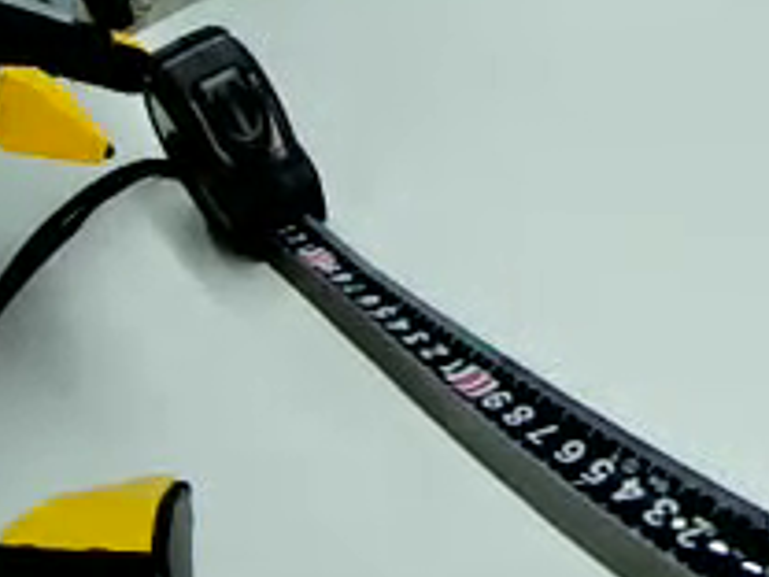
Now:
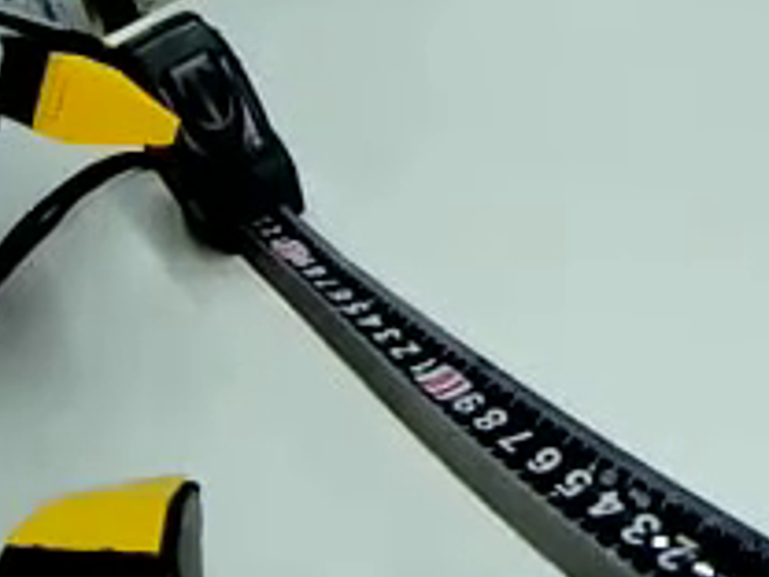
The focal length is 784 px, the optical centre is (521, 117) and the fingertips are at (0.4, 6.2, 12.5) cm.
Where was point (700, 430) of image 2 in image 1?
[712, 424]
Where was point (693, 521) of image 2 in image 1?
[708, 504]
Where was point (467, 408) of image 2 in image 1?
[495, 405]
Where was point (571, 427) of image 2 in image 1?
[594, 421]
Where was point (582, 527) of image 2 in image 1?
[607, 510]
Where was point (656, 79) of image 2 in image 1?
[664, 97]
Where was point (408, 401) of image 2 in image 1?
[438, 398]
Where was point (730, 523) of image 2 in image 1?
[742, 505]
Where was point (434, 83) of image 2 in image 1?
[449, 97]
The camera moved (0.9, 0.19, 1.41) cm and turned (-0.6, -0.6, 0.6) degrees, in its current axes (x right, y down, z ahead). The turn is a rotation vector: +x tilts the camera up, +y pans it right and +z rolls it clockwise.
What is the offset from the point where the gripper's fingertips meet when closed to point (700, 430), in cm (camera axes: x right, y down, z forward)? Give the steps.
In image 1: (712, 424)
Lens distortion: too large to triangulate
Depth ≈ 16.9 cm
Right of the camera ≈ 4.2 cm
Down from the camera ≈ 7.3 cm
From the fingertips = (right, down, depth) − fingertips = (4.2, 7.3, 16.9) − (0.4, 6.2, 12.5) = (3.8, 1.1, 4.4) cm
Between the fingers? no
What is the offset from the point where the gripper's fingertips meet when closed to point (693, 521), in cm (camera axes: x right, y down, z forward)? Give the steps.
In image 1: (708, 504)
Lens distortion: too large to triangulate
Depth ≈ 13.6 cm
Right of the camera ≈ 3.3 cm
Down from the camera ≈ 7.9 cm
From the fingertips = (right, down, depth) − fingertips = (3.3, 7.9, 13.6) − (0.4, 6.2, 12.5) = (2.9, 1.7, 1.1) cm
Between the fingers? maybe
